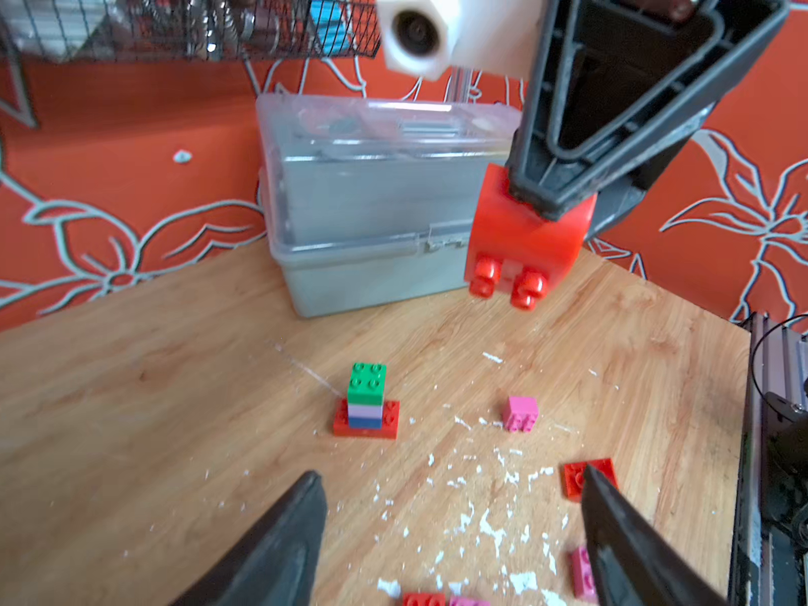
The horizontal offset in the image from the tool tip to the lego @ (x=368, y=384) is 2.8 inches to the left.
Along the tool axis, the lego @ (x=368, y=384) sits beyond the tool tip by 7.1 inches.
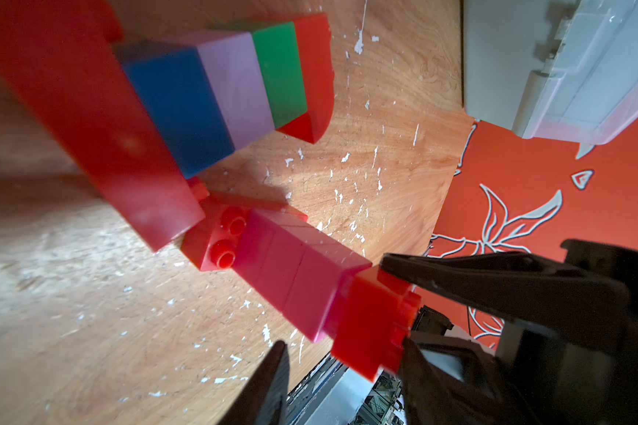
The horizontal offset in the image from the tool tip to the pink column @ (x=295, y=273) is 0.7 inches to the left.
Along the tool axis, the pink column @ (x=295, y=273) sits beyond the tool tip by 0.7 inches.
